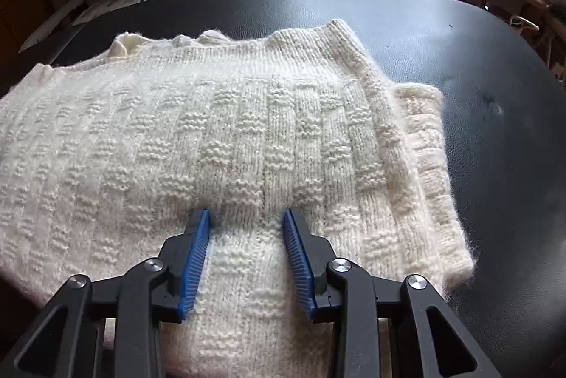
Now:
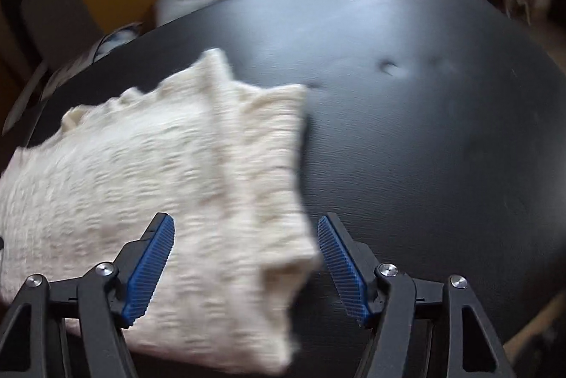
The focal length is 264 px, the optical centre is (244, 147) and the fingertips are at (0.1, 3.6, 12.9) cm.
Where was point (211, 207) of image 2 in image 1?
[376, 197]
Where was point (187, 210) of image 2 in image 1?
[340, 197]
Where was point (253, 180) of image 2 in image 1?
[421, 175]
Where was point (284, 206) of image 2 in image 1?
[449, 210]
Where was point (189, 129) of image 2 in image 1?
[329, 94]
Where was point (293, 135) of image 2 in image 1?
[442, 138]
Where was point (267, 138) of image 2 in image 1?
[423, 133]
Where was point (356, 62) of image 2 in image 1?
[462, 87]
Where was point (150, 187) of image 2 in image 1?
[280, 156]
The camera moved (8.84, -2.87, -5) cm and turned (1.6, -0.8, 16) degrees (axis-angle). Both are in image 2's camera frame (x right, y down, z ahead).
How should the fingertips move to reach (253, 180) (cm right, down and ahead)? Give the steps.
In image 1: (421, 175)
Lens distortion: too large to triangulate
Estimated depth ≈ 15.6 cm
Right of the camera = (x - centre x) * depth / focal length = (253 - 244) * 15.6 / 264 = 0.5 cm
Down from the camera = (y - centre y) * depth / focal length = (180 - 147) * 15.6 / 264 = 1.9 cm
Offset = (right, down, depth) - fingertips = (0.5, 1.9, 15.6) - (0.1, 3.6, 12.9) = (0.4, -1.7, 2.7) cm
Between the fingers? no
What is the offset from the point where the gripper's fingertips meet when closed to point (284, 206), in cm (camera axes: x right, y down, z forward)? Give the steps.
In image 1: (449, 210)
Lens distortion: too large to triangulate
Estimated depth ≈ 14.2 cm
Right of the camera = (x - centre x) * depth / focal length = (284 - 244) * 14.2 / 264 = 2.2 cm
Down from the camera = (y - centre y) * depth / focal length = (206 - 147) * 14.2 / 264 = 3.2 cm
Offset = (right, down, depth) - fingertips = (2.2, 3.2, 14.2) - (0.1, 3.6, 12.9) = (2.1, -0.4, 1.3) cm
Between the fingers? maybe
